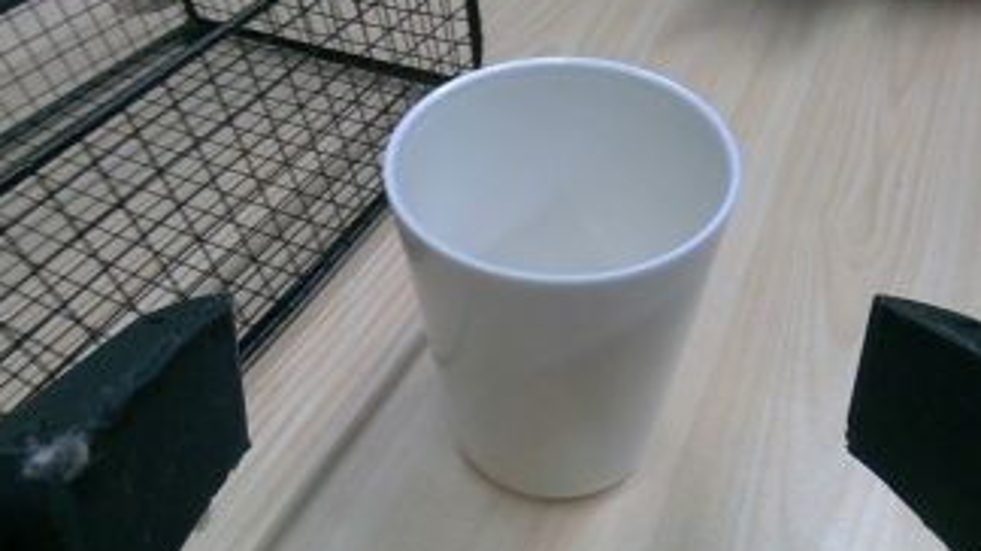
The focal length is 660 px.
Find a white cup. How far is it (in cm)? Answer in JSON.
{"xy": [564, 161], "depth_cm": 17.6}
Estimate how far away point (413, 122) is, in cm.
14.4
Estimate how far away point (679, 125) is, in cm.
14.9
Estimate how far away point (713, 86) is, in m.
0.323
